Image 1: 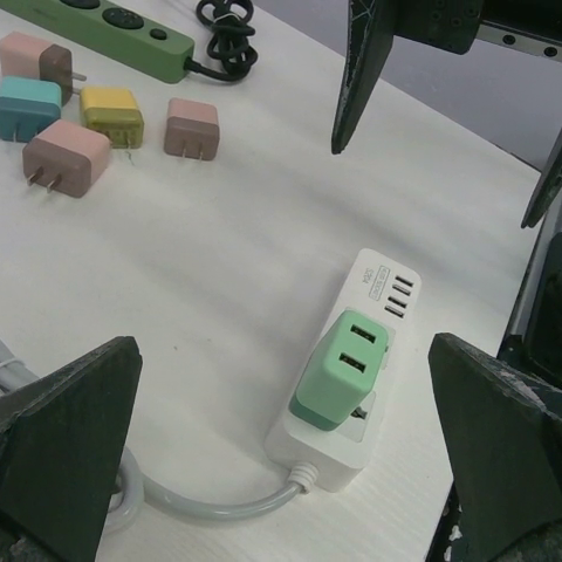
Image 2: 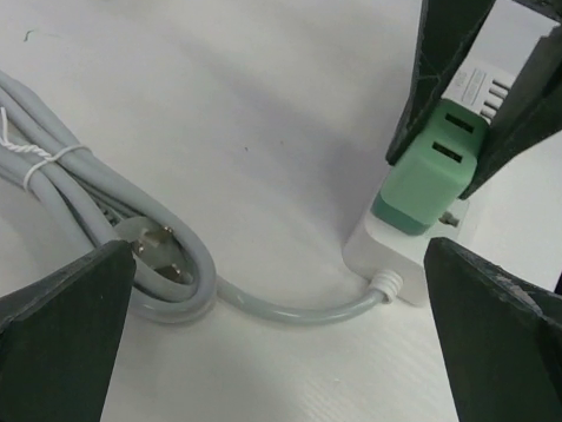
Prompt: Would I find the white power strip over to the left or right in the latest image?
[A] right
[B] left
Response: [A] right

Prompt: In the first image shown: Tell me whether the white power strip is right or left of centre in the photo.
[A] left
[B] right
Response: [B] right

